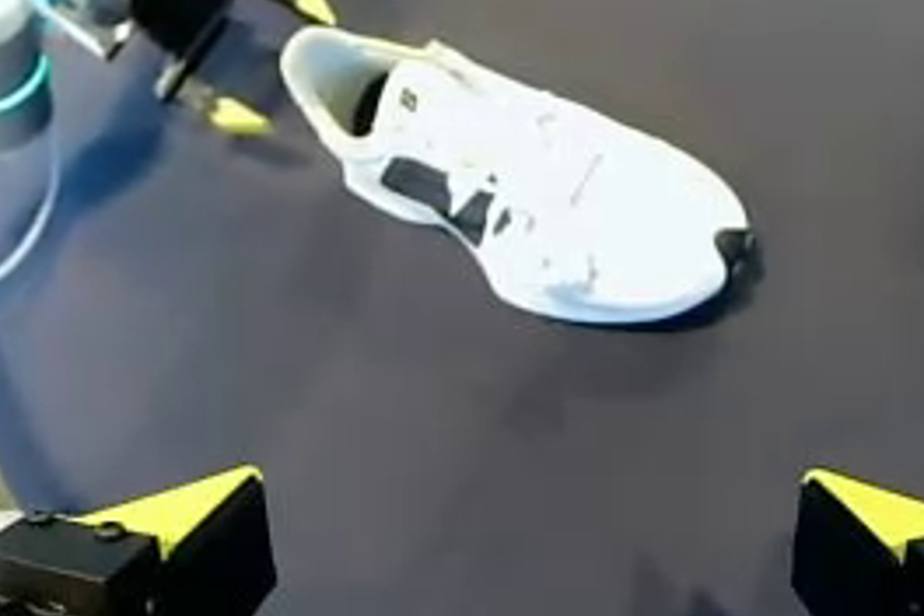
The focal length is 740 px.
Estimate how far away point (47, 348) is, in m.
0.58
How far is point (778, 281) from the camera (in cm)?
38.2
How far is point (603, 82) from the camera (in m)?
0.48
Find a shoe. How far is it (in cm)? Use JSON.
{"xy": [516, 169], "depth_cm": 37.7}
